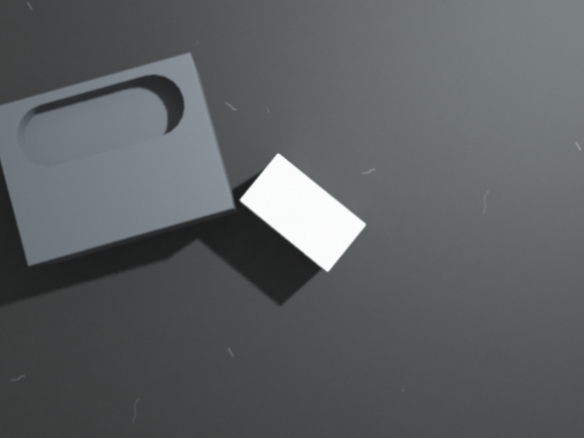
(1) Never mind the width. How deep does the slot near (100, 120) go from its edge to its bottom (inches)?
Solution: 0.6 inches
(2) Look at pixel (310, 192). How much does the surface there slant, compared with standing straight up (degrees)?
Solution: 90°
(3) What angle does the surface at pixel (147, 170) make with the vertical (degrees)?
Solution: 90°
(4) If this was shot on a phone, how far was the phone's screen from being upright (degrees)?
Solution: 87°
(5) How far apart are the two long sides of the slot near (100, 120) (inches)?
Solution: 1.6 inches
